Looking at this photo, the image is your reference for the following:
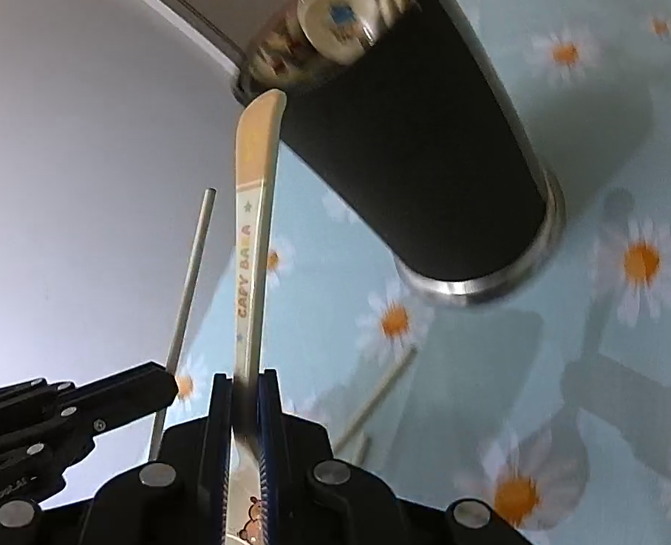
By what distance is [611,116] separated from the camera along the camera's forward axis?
0.808 ft

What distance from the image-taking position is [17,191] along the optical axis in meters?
1.074

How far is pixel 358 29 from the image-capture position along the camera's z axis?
0.218 metres

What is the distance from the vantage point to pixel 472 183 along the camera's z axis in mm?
193

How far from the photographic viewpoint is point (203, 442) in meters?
0.087

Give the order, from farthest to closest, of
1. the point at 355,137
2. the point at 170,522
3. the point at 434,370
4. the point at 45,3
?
the point at 45,3, the point at 434,370, the point at 355,137, the point at 170,522

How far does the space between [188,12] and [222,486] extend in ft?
5.657

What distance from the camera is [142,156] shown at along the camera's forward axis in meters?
1.399

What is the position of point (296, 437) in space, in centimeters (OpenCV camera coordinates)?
(-0.7, 3.6, 9.4)

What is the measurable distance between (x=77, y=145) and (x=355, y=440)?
4.454 ft

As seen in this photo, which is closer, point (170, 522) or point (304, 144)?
point (170, 522)

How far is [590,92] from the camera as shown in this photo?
0.264m

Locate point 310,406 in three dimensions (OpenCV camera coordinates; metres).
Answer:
(-0.015, 0.087, 0.287)

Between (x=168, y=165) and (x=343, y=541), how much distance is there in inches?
62.43

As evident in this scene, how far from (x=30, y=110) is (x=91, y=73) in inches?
9.96

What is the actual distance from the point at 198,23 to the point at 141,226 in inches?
31.28

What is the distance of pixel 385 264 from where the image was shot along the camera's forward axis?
31.1 cm

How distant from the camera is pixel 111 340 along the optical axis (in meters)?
1.327

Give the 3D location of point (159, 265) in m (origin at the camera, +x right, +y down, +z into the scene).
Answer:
(-0.596, -0.025, 1.468)

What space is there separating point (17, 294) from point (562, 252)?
4.412 ft

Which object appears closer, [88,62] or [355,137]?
[355,137]

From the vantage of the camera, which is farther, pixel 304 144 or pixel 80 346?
pixel 80 346

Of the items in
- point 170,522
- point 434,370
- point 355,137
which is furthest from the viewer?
point 434,370
